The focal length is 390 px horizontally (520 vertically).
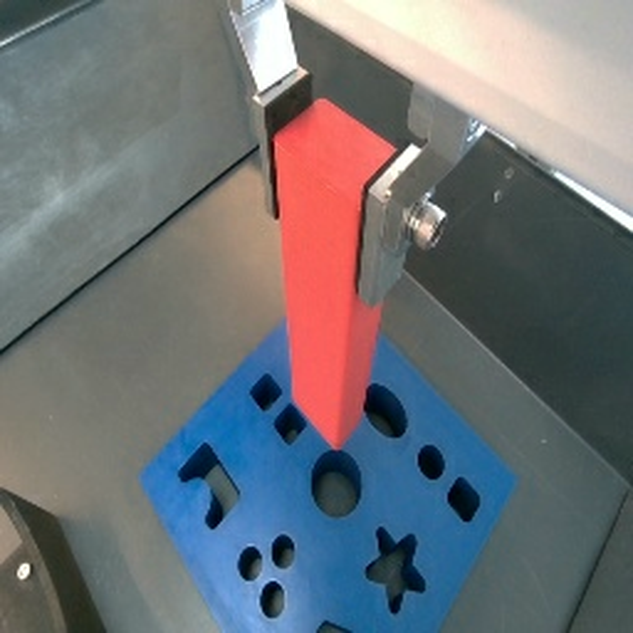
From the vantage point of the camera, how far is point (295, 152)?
12.8 cm

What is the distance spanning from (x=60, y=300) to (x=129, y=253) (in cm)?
8.9

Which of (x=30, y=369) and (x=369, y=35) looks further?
(x=30, y=369)

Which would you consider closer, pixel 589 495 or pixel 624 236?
pixel 624 236

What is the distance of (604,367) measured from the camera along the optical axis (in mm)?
343

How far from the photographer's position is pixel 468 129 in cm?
9.7

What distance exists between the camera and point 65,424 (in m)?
0.40

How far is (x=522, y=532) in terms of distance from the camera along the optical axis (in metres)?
0.35

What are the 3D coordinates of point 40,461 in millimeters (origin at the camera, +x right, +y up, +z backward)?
(-268, -108, -381)

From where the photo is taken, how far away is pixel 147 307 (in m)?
0.46

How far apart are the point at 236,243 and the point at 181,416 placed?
0.589 ft

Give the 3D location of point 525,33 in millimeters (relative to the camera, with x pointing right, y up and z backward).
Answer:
(36, 35, -63)

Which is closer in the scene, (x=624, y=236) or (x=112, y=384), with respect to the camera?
(x=624, y=236)

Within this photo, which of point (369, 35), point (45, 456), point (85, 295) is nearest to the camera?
point (369, 35)

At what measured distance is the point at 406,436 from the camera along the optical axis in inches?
13.27

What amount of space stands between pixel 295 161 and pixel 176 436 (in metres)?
0.27

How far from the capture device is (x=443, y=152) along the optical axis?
105 millimetres

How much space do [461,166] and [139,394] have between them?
37.3cm

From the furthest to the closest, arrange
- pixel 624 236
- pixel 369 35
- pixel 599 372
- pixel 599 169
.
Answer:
1. pixel 599 372
2. pixel 624 236
3. pixel 369 35
4. pixel 599 169

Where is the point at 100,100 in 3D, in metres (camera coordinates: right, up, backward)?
(-0.255, 0.198, -0.465)

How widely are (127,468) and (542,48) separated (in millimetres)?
409

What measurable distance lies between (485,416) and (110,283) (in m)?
0.45

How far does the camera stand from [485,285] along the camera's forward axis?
40.3 cm
